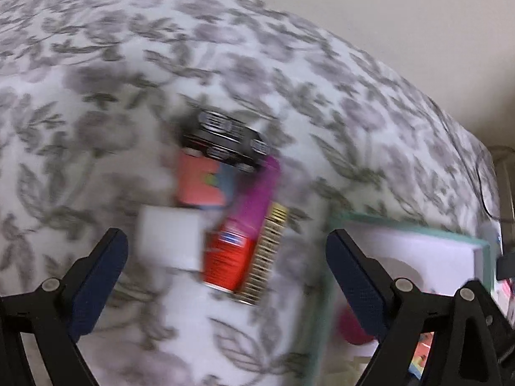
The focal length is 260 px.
Could you tell me how long the black toy car is in the real world, in inches? Leave out the unit. 2.9
What gripper opening do I need for the black toy car, in inches? Leave out the unit. 1.4
Quick check: how far is the white block seen at x=169, y=238 from the black toy car seen at x=213, y=135, in inches? Leave out the unit. 3.1
